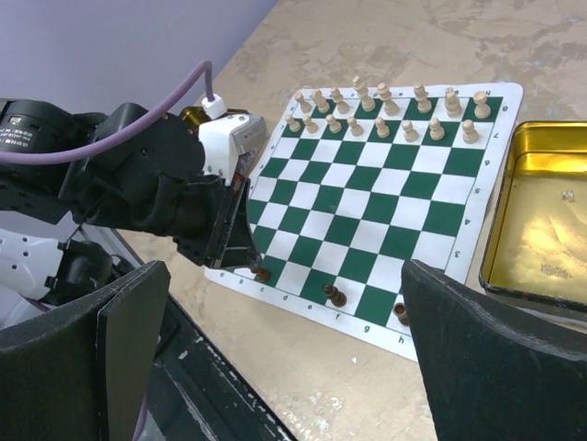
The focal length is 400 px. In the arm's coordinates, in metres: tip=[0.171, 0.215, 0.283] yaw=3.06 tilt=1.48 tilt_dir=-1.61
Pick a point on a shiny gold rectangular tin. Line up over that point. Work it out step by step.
Shiny gold rectangular tin: at (576, 256)
Spot straight below the gripper: (441, 390)
Error right in the picture ≈ 0.136 m
Error up in the picture ≈ 0.096 m
Picture right, in the arm's axes = (cos(yaw), sin(yaw)) = (cos(3.06), sin(3.06)) = (-0.997, 0.082)
Picture up, in the arm's axes = (-sin(yaw), cos(yaw)) = (-0.082, -0.997)
Move = error right * picture right + error up * picture up = 0.136 * (-0.997, 0.082) + 0.096 * (-0.082, -0.997) = (-0.143, -0.085) m
Goal = tip + move = (0.171, 0.215) + (-0.143, -0.085) = (0.028, 0.130) m
Length of the move = sqrt((-0.143)^2 + (-0.085)^2) = 0.166 m
Already lined up (within 0.02 m)? 0.166 >= 0.02, so no
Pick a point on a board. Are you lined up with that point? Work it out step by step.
Board: at (368, 201)
Spot straight below the gripper: (441, 390)
Error right in the picture ≈ -0.041 m
Error up in the picture ≈ 0.218 m
Picture right, in the arm's axes = (cos(yaw), sin(yaw)) = (cos(3.06), sin(3.06)) = (-0.997, 0.082)
Picture up, in the arm's axes = (-sin(yaw), cos(yaw)) = (-0.082, -0.997)
Move = error right * picture right + error up * picture up = -0.041 * (-0.997, 0.082) + 0.218 * (-0.082, -0.997) = (0.023, -0.221) m
Goal = tip + move = (0.171, 0.215) + (0.023, -0.221) = (0.194, -0.006) m
Length of the move = sqrt(0.023^2 + (-0.221)^2) = 0.222 m
Lined up (within 0.02 m)? 0.222 >= 0.02, so no
